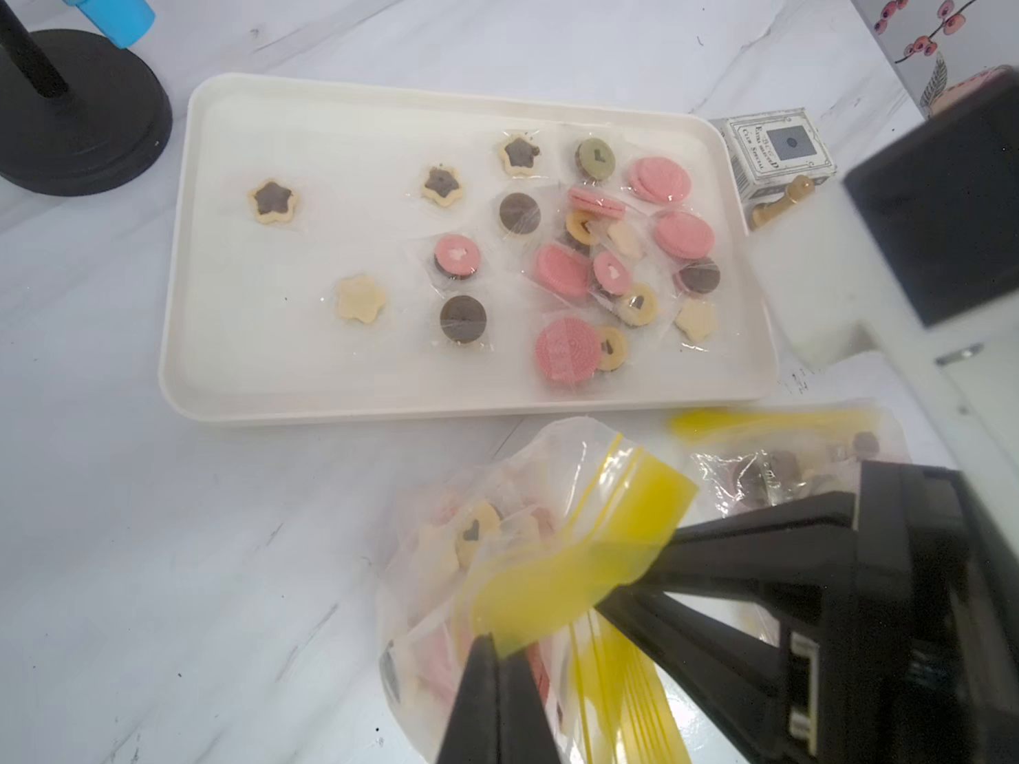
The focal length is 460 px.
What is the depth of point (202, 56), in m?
0.333
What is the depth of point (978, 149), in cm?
6.9
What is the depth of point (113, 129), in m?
0.292
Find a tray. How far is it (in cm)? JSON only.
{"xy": [347, 414], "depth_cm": 27.3}
